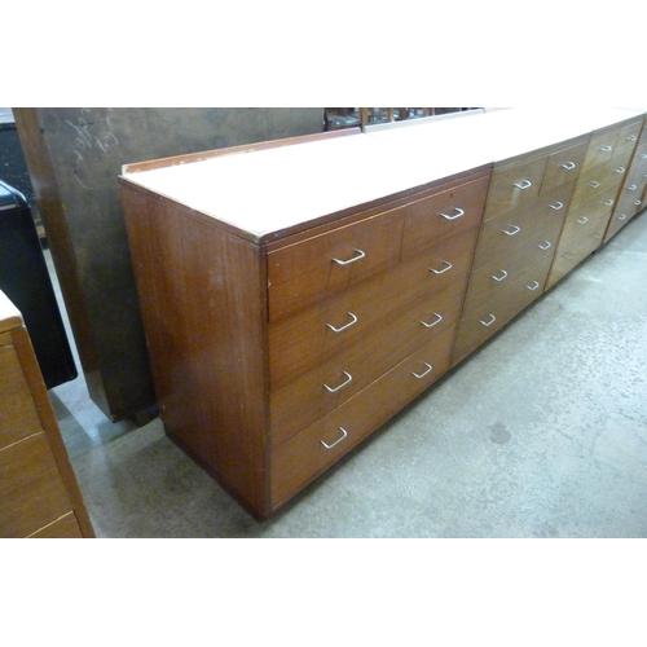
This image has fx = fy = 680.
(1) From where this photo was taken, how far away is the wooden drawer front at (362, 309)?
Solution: Around 6.0 ft.
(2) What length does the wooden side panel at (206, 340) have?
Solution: Roughly 2.7 ft.
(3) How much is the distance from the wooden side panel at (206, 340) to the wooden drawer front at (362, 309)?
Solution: It's about 1.4 ft.
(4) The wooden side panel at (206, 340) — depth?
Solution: Approximately 5.8 ft.
